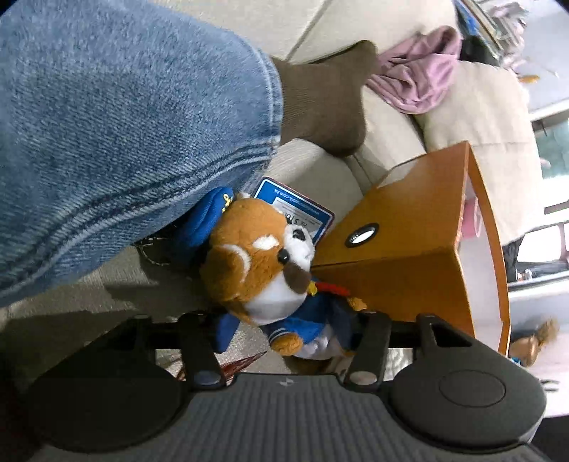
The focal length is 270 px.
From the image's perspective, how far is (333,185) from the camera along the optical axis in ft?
0.854

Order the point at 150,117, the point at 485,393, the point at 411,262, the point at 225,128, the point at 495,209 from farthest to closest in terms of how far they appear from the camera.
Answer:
1. the point at 495,209
2. the point at 411,262
3. the point at 225,128
4. the point at 150,117
5. the point at 485,393

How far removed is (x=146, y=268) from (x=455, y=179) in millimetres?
219

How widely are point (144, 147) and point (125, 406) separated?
2.74 inches

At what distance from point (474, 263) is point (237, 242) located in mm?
330

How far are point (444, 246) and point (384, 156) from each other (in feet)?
0.789

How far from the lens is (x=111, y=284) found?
0.122m

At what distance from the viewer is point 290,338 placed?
5.16 inches

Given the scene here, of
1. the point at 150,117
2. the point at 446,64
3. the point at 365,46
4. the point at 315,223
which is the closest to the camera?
the point at 150,117

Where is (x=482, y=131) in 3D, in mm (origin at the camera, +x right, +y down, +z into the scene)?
(382, -208, 379)

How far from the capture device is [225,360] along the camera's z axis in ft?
0.495

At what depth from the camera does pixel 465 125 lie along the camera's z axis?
0.378 metres

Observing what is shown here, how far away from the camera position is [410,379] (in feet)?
0.183

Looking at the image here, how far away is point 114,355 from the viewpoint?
0.061 m

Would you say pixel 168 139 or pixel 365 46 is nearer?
pixel 168 139

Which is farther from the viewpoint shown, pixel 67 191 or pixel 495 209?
pixel 495 209

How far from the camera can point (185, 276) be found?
0.149m

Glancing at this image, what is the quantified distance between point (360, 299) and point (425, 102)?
400mm

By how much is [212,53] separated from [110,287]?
0.125 m

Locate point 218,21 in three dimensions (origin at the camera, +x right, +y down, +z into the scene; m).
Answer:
(-0.051, -0.167, 0.149)

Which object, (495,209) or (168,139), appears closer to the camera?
(168,139)

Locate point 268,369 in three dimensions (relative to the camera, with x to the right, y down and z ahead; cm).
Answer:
(-1.2, 9.0, 16.8)

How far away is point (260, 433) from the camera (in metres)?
0.043
